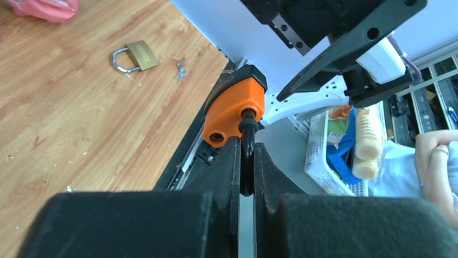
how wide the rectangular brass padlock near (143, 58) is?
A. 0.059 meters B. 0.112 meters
A

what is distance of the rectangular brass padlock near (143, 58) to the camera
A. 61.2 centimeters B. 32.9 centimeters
A

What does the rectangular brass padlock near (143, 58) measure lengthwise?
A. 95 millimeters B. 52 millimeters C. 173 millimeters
A

